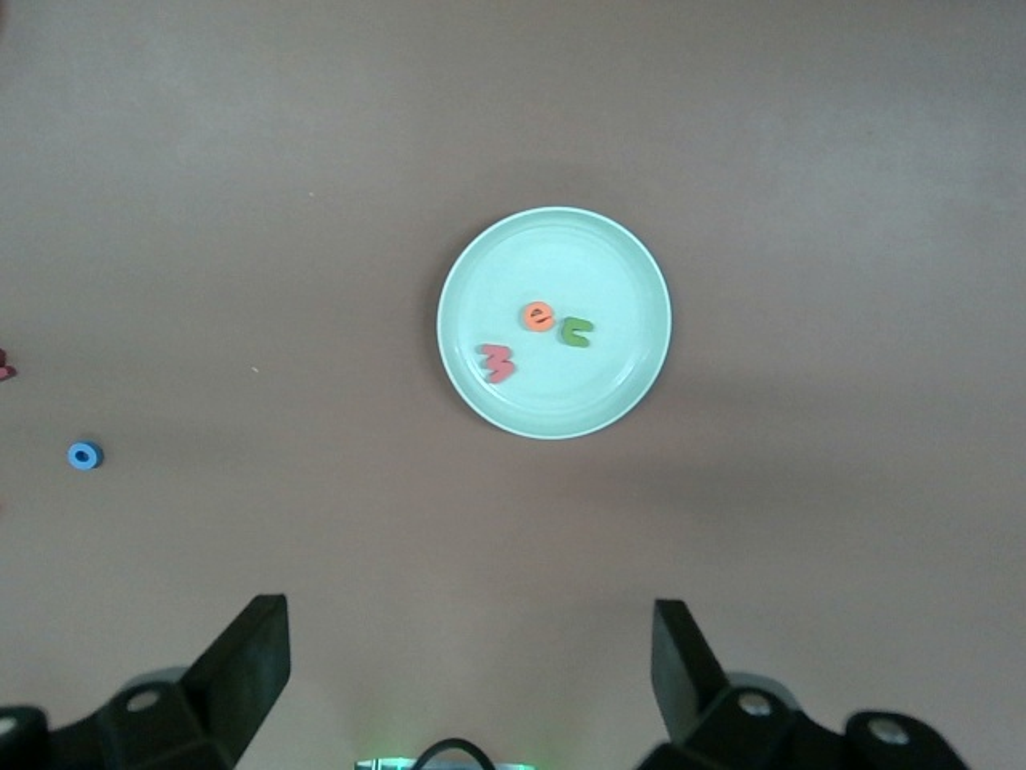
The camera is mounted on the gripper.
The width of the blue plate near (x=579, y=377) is 19.8 centimetres.
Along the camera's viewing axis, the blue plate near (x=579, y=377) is 55.8 centimetres out.
